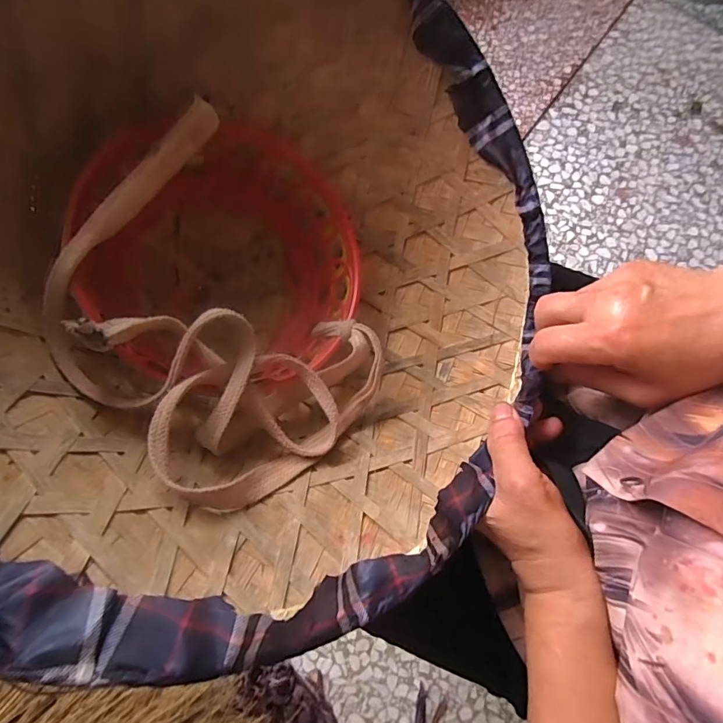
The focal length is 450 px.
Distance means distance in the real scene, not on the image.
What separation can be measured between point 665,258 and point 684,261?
1.32 inches

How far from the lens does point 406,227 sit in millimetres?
362

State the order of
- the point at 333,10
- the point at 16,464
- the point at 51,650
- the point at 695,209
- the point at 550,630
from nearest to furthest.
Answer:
the point at 51,650 < the point at 16,464 < the point at 550,630 < the point at 333,10 < the point at 695,209

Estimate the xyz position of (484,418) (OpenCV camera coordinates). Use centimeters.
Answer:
(8.6, 4.0, 31.8)

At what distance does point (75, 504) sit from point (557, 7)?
1.19 meters

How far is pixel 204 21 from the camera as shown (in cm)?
29.5

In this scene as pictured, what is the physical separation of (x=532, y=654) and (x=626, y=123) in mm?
976

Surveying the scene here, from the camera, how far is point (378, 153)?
0.35 meters

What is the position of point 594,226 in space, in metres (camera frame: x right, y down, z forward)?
(0.425, -0.248, 0.830)

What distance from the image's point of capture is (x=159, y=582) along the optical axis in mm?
216

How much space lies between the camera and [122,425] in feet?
0.87

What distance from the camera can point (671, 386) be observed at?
25.9 cm

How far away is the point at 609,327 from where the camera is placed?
10.04 inches

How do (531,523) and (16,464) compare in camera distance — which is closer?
(16,464)

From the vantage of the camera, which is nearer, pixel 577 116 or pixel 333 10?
pixel 333 10

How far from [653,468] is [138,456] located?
0.29m

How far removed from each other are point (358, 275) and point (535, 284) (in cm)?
13.3

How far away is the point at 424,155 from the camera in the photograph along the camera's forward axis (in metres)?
0.35

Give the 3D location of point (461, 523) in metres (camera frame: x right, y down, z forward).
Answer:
(0.060, 0.097, 0.272)

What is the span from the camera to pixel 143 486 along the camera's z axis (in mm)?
246

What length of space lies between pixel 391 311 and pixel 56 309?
22.2 centimetres

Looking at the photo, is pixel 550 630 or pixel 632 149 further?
pixel 632 149

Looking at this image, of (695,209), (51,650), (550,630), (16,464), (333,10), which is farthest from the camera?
(695,209)
